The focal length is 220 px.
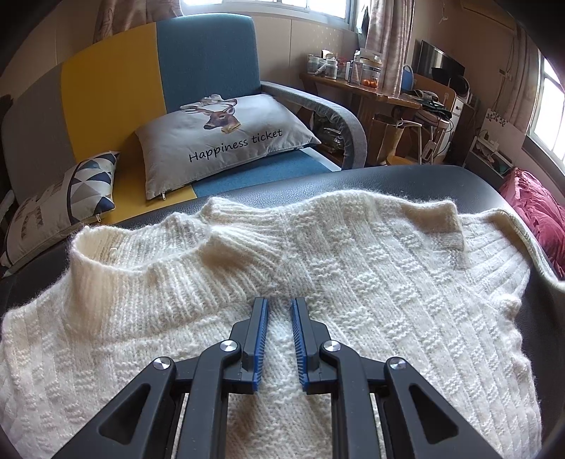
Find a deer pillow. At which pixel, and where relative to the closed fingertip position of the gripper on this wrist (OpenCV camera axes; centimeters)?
[226,134], offset (-13.8, -33.5, 38.8)

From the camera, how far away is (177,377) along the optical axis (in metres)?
0.06

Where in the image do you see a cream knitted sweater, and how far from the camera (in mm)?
(353, 265), 133 mm

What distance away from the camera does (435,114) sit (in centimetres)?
98.5

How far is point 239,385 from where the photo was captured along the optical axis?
0.07 metres

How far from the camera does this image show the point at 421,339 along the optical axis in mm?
101

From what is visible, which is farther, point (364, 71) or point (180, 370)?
point (364, 71)

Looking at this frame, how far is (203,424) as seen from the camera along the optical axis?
1.62 inches

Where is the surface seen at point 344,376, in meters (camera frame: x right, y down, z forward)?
(0.022, 0.044, 0.061)

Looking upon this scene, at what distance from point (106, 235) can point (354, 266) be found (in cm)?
17.5

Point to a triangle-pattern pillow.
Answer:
(71, 201)

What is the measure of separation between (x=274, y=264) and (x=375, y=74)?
1282 millimetres

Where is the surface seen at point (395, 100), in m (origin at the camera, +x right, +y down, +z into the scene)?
(0.541, -0.666, 0.720)

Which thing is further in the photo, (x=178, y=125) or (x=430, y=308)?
(x=178, y=125)

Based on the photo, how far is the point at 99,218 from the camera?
1.279 feet

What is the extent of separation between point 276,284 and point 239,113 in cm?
59.8

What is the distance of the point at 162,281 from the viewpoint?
112 millimetres

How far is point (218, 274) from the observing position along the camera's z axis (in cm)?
11.9

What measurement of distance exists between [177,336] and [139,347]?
0.083ft
